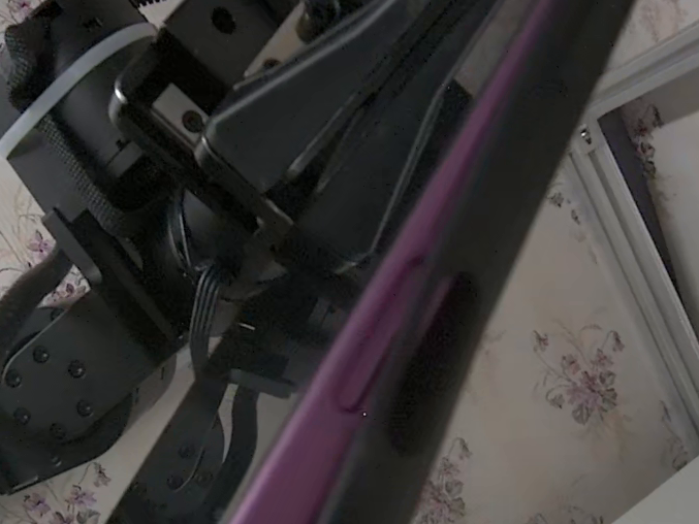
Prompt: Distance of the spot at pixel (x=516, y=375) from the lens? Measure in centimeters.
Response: 78.0

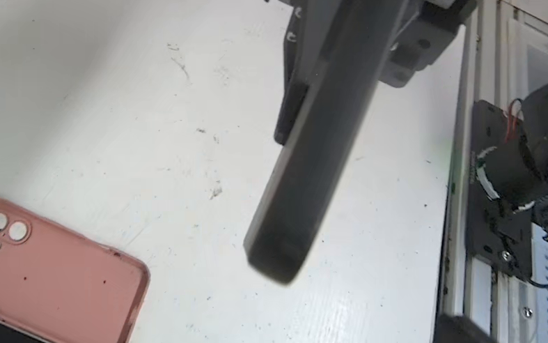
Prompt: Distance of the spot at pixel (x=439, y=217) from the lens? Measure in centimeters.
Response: 55.2

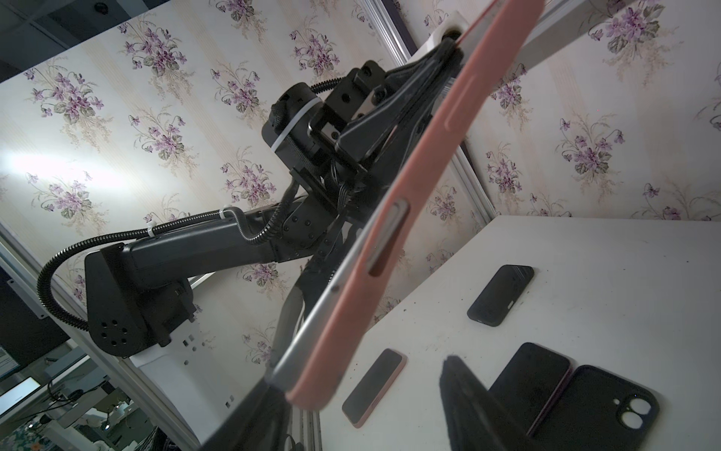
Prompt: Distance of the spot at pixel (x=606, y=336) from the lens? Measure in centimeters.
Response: 34.2

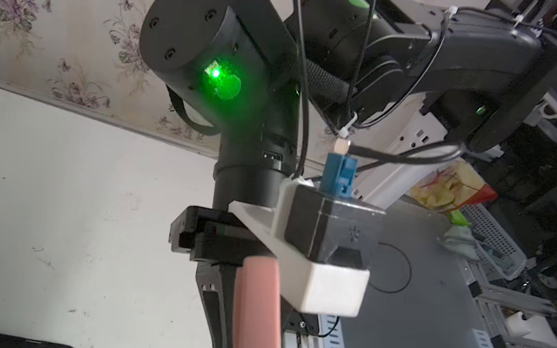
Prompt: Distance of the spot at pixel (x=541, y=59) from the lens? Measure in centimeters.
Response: 35.4

